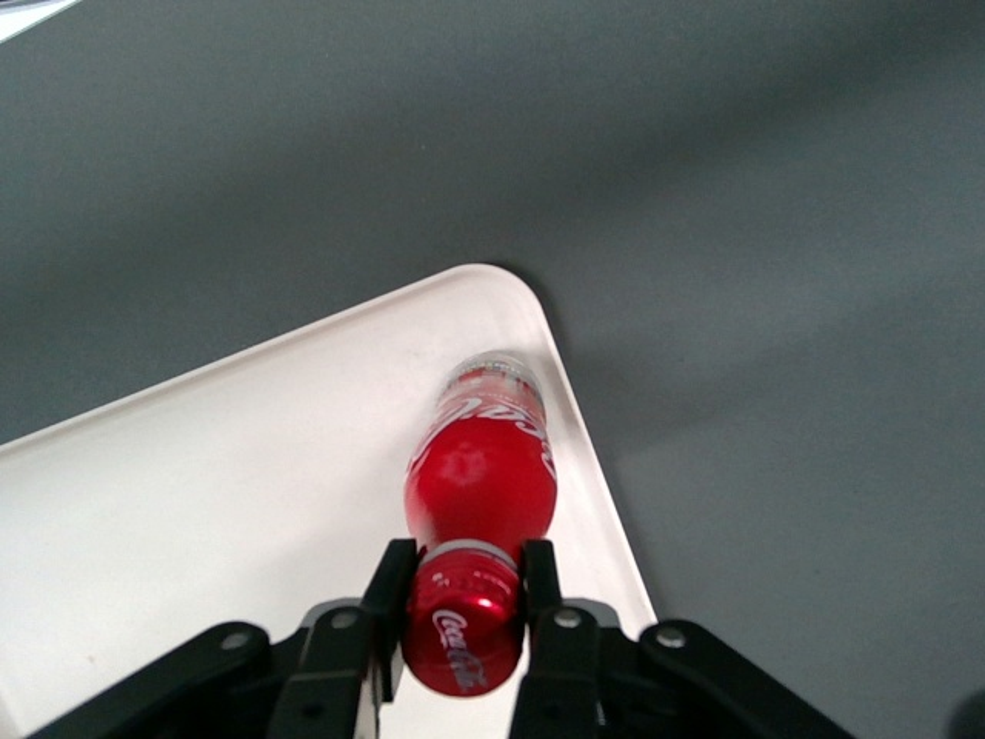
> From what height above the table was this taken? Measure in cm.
30.3 centimetres
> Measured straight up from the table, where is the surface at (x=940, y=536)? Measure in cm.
0.0 centimetres
